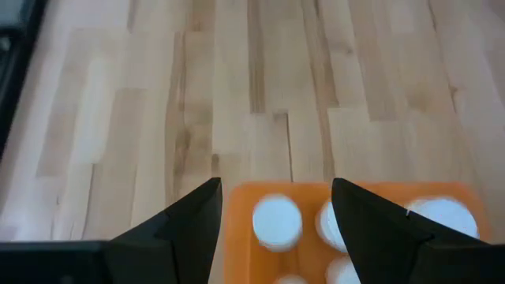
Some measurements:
Which way and how far, horizontally and vertically, to line the fingers up with the orange basket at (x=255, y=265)? Reply in plain English.
=> 0.010 m to the left and 0.138 m down to line up with the orange basket.
Distance the end effector must still advance to come level with the orange basket? Reply in plain English.
=> The orange basket is 0.094 m ahead.
